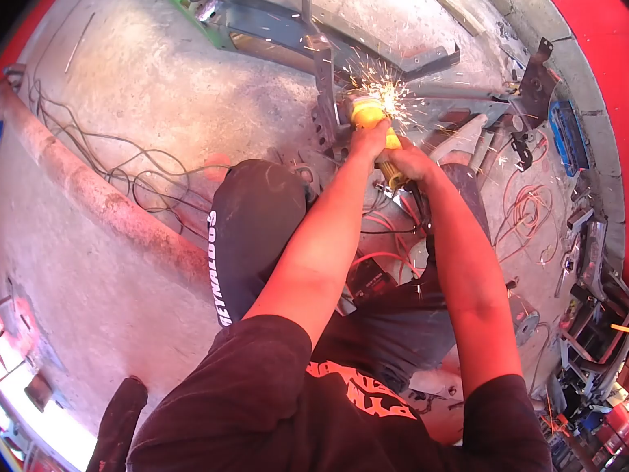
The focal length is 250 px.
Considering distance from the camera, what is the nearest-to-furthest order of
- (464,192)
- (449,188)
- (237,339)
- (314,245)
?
(237,339)
(314,245)
(449,188)
(464,192)

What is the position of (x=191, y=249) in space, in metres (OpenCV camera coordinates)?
(-0.297, 0.030, 0.544)

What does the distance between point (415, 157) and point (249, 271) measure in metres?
0.318

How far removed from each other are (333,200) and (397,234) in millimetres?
527

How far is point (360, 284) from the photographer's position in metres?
0.729

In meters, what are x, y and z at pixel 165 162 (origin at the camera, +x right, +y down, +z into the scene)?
(-0.482, -0.239, 0.671)

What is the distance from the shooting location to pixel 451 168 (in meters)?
0.665

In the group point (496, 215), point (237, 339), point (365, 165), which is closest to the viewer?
point (237, 339)

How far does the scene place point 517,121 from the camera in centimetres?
55.6

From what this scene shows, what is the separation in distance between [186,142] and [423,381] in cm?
111.8

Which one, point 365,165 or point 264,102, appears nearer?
point 365,165

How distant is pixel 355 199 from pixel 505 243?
0.943m

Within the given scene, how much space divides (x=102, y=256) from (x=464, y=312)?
113.5 centimetres

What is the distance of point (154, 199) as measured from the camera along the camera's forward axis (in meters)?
0.693

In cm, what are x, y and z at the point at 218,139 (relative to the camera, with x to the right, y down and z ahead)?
(-29.3, -29.2, 67.2)

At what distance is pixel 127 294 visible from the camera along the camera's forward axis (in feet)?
2.525

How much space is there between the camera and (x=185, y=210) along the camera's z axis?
71.5 cm

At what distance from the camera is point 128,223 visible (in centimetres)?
47.9

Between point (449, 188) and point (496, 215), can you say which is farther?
point (496, 215)

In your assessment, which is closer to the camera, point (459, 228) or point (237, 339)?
point (237, 339)

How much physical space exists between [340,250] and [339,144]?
1.131ft

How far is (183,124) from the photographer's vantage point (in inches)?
25.35

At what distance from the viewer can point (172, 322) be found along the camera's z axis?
81.5cm
